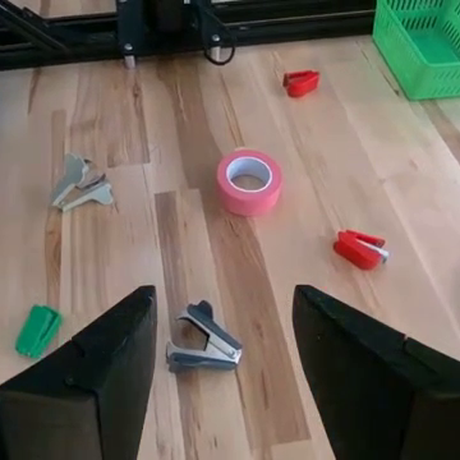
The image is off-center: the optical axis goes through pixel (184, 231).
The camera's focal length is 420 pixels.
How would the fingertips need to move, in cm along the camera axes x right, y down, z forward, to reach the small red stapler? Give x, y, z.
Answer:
[13.4, -0.5, 24.2]
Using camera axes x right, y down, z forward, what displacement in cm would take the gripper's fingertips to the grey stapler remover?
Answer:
[0.7, 7.6, 19.4]
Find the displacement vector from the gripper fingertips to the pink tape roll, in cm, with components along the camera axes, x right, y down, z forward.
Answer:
[4.7, -6.9, 30.3]
